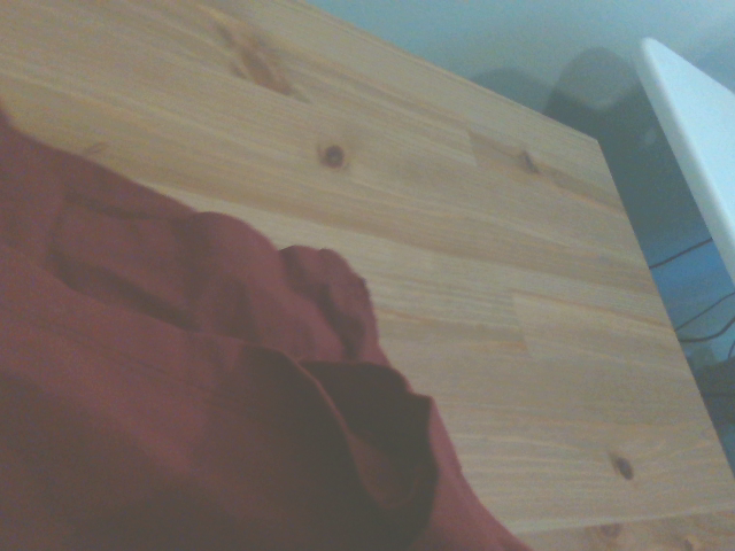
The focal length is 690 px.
Checking point 447,211 against point 472,427, the one with less depth is point 472,427.
In camera coordinates, point 449,369 has a depth of 360 millimeters.
Between point 136,134 and point 447,211, the distance is 196 millimeters.
The camera sees point 597,392 at a depth of 435 millimeters.
In the real scene, point 472,427 and point 597,392 are separated by 125 millimeters, point to point.
